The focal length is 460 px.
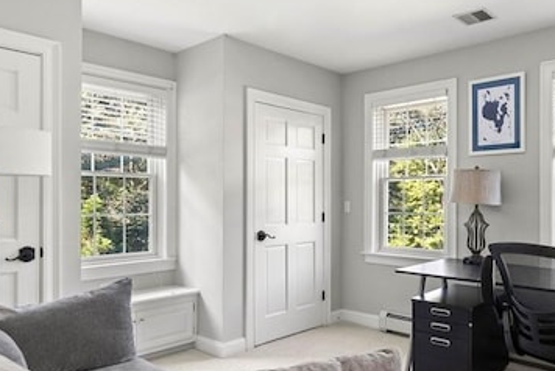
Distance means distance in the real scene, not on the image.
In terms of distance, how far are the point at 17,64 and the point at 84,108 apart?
3.06ft

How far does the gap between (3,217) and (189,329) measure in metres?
1.66

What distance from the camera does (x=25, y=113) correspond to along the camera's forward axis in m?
2.97

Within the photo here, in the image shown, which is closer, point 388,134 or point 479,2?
point 479,2

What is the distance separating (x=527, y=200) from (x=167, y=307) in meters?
2.92

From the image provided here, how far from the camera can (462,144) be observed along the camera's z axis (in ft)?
12.2

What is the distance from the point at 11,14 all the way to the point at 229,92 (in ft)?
4.71

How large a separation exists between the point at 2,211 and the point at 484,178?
3.02 m

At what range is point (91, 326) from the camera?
2.14 metres

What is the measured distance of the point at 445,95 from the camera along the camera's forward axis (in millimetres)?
3863

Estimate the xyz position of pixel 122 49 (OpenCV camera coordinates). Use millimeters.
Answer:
(-1175, -1064, 4029)

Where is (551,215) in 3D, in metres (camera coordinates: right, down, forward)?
(2.00, 0.22, 3.09)

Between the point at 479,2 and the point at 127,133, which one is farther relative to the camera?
the point at 127,133

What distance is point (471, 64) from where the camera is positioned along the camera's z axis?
367cm

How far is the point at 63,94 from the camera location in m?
3.07

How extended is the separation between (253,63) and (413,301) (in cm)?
236

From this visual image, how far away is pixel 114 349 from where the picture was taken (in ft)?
7.08

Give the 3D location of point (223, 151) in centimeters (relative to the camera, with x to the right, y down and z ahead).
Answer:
(-39, -26, 382)

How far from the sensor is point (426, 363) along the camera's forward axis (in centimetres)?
288

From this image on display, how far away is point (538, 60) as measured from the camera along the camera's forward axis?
3.23 m

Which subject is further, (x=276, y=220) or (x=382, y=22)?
(x=276, y=220)
